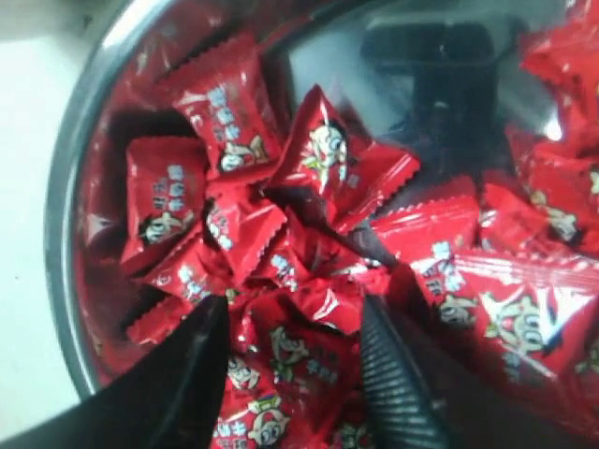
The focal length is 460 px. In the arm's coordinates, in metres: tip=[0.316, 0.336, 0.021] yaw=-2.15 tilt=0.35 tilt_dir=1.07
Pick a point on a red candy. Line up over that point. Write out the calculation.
Red candy: at (165, 180)
Spot straight below the gripper: (309, 303)
Error right in the picture: about -0.043 m
Error up in the picture: about 0.031 m
Picture right, in the arm's axes = (cos(yaw), sin(yaw)) = (cos(-2.15), sin(-2.15)) = (-0.547, -0.837)
Picture up, in the arm's axes = (-sin(yaw), cos(yaw)) = (0.837, -0.547)
Move = error right * picture right + error up * picture up = -0.043 * (-0.547, -0.837) + 0.031 * (0.837, -0.547) = (0.049, 0.019) m
Target = tip + move = (0.316, 0.336) + (0.049, 0.019) = (0.365, 0.355) m
Distance to move = sqrt(0.049^2 + 0.019^2) = 0.053 m
Lined up to begin with (within 0.02 m)? 0.053 >= 0.02, so no
